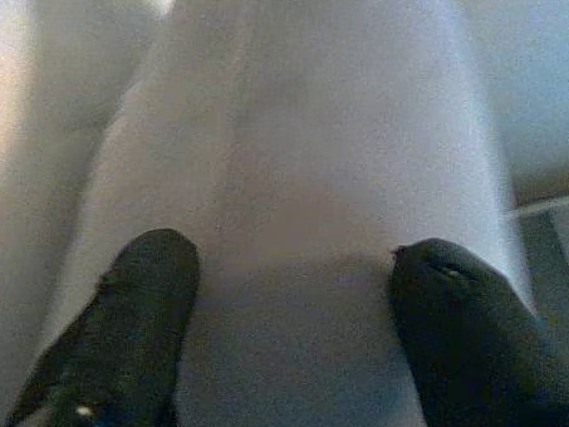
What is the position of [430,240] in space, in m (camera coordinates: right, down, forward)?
(0.027, 0.005, 0.097)

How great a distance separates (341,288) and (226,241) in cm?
2.6

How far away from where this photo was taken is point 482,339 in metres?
0.072

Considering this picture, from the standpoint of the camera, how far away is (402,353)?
3.84 inches

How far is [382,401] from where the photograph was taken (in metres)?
0.096

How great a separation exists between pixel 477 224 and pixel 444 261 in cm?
4.2

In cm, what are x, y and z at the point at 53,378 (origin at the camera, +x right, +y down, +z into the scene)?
(-2.9, 2.1, 6.1)

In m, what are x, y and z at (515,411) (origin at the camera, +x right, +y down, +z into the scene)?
(0.028, 0.024, 0.063)

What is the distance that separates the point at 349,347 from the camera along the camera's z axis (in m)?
0.099

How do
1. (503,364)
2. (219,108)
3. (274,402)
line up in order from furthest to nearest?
(219,108)
(274,402)
(503,364)

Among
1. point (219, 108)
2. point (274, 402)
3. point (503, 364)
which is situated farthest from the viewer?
point (219, 108)

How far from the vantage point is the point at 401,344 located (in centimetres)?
9.8

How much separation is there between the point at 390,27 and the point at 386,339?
9.3 cm

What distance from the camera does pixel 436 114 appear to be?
0.449 ft

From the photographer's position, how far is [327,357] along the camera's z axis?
0.099m

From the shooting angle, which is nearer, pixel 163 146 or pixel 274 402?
pixel 274 402

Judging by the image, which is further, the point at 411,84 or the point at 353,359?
the point at 411,84

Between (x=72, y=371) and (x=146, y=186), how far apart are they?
0.075 m

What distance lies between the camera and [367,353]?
99mm

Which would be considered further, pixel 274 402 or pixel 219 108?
pixel 219 108

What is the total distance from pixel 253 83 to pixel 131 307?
0.079 meters

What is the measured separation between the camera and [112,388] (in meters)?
0.060
